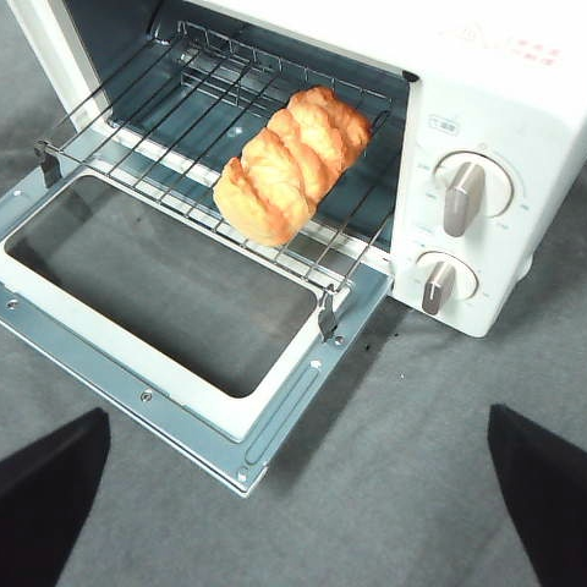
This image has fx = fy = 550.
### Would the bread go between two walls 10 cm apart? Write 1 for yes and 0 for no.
1

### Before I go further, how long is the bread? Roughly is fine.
about 10 cm

